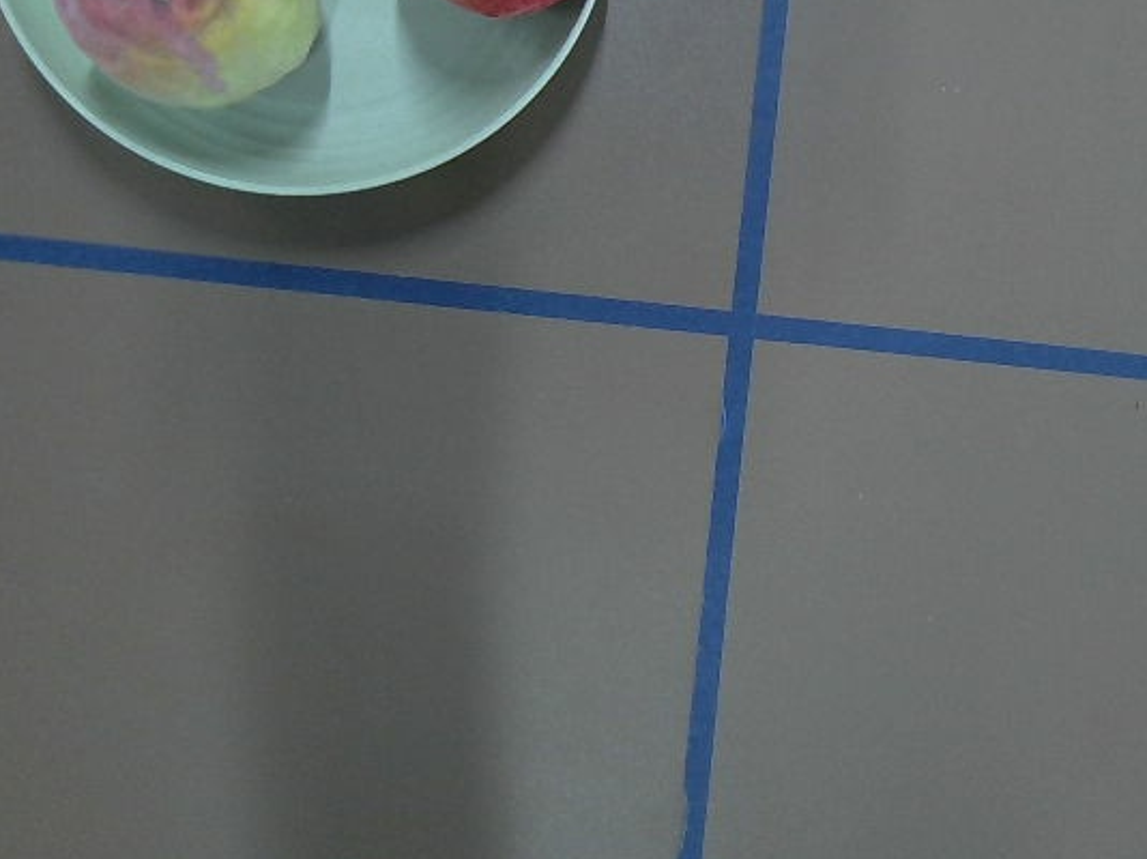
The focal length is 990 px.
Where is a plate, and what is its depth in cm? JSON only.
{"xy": [409, 80], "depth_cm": 38.5}
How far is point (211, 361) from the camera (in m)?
0.381
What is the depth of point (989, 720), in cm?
40.7
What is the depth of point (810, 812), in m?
0.399
